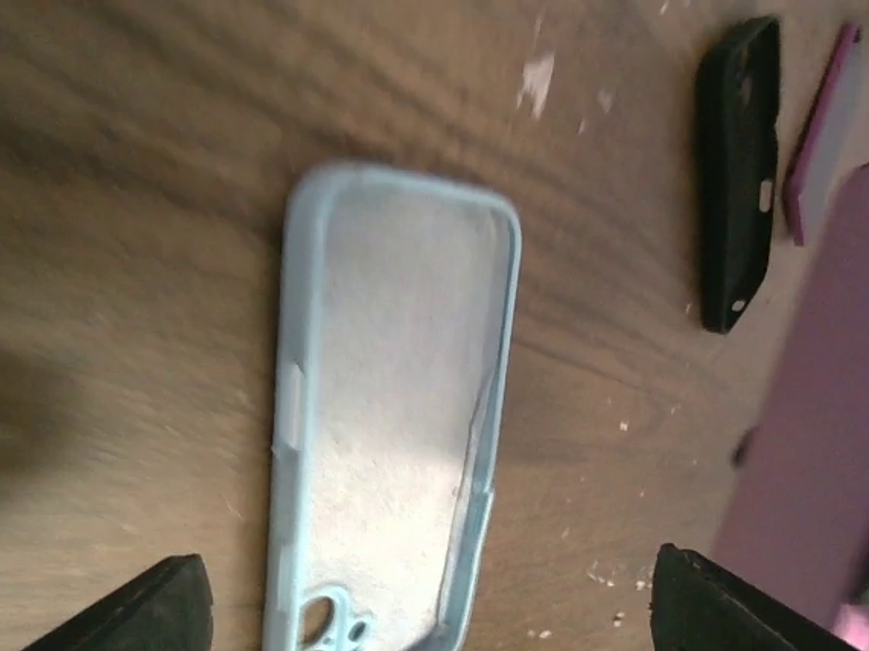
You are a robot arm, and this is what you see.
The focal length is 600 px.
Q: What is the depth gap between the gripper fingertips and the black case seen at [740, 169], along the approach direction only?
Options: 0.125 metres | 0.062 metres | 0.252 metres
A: 0.252 metres
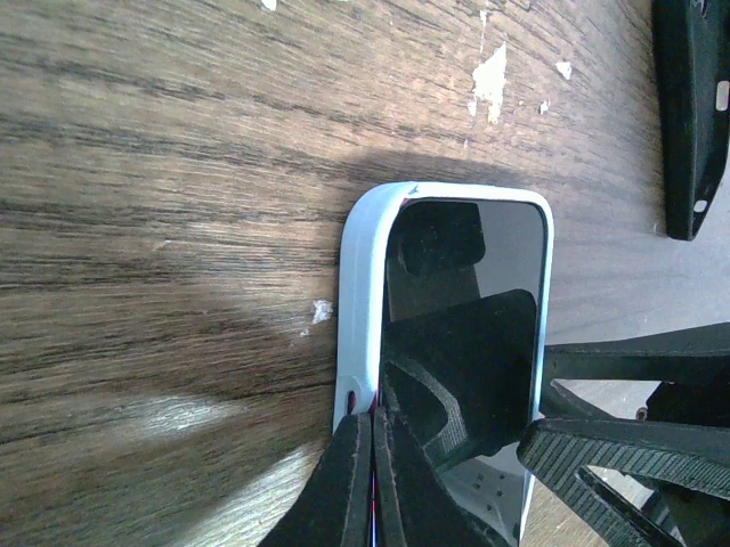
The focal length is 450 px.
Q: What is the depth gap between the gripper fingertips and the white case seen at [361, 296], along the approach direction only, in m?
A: 0.008 metres
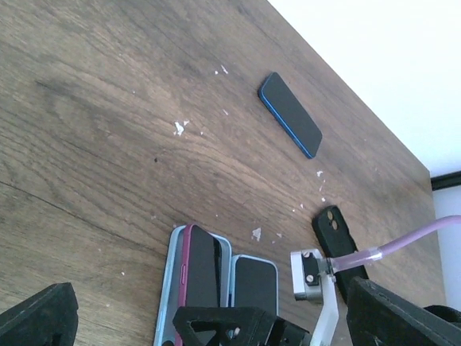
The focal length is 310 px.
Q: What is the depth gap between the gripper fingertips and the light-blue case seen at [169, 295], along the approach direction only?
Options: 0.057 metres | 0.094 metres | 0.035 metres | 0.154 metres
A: 0.154 metres
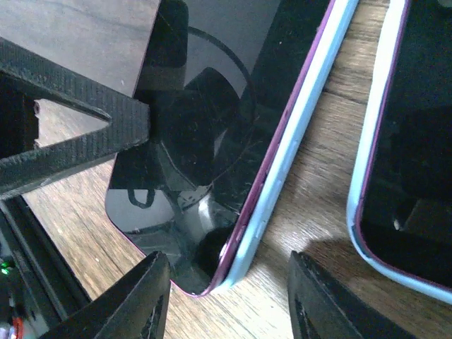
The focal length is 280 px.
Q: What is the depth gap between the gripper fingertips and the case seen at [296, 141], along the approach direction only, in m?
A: 0.010 metres
